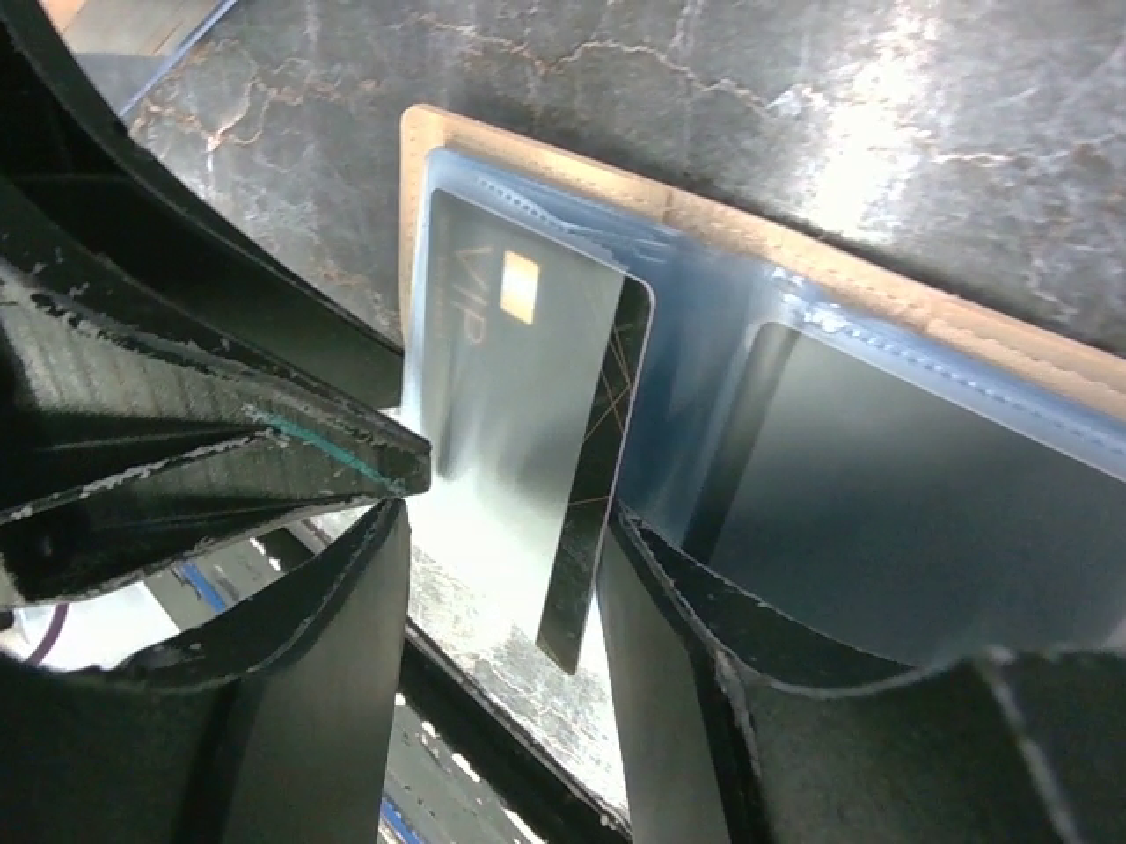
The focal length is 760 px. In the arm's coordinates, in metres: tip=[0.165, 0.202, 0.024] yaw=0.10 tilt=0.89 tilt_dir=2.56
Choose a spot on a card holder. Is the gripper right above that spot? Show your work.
Card holder: at (956, 484)
Where the gripper would land: (512, 508)
Error right in the image ≈ 0.073 m
Error up in the image ≈ 0.026 m
Image right, in the arm's axes = (cos(yaw), sin(yaw)) = (cos(0.10), sin(0.10)) = (0.995, 0.100)
Image up, in the arm's axes = (-sin(yaw), cos(yaw)) = (-0.100, 0.995)
Move = error right * image right + error up * image up = 0.073 * (0.995, 0.100) + 0.026 * (-0.100, 0.995) = (0.070, 0.033) m
Goal = tip + move = (0.165, 0.202) + (0.070, 0.033) = (0.235, 0.235) m
Distance to move = sqrt(0.070^2 + 0.033^2) = 0.077 m
Lined up (within 0.02 m)? 0.077 >= 0.02, so no
